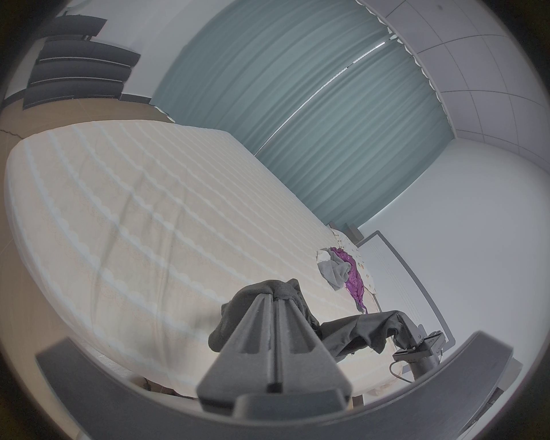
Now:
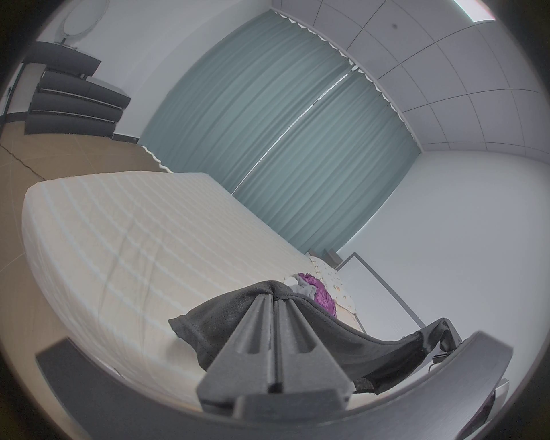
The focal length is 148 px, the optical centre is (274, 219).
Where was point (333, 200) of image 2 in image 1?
[362, 172]
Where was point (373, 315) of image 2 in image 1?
[392, 298]
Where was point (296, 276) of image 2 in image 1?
[329, 250]
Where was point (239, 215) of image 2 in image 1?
[265, 179]
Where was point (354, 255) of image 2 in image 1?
[377, 233]
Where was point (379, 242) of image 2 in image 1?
[404, 223]
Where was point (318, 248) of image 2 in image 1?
[339, 221]
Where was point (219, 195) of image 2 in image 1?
[242, 155]
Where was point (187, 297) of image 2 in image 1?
[223, 280]
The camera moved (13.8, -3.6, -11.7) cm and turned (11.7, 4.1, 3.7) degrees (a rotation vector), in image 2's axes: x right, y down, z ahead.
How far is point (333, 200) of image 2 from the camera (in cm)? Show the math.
Match in image 1: (362, 172)
Lens distortion: too large to triangulate
Depth by eye ≈ 189.0 cm
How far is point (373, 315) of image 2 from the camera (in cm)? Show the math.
Match in image 1: (392, 298)
Lens distortion: too large to triangulate
Depth by eye ≈ 103.9 cm
